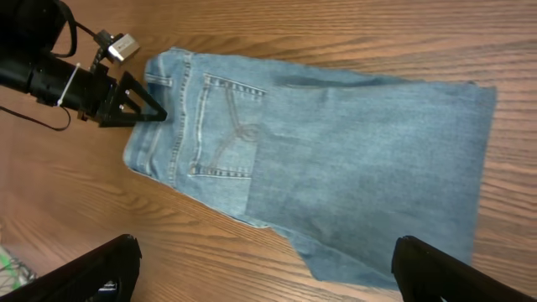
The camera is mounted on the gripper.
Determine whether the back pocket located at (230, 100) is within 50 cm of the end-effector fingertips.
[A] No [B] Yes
[B] Yes
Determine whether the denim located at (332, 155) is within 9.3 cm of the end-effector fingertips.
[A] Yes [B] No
[B] No
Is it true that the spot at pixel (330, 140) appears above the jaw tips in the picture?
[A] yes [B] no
[A] yes
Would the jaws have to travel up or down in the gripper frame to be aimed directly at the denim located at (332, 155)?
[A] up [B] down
[B] down
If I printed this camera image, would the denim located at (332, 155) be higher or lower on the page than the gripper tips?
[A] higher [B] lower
[A] higher
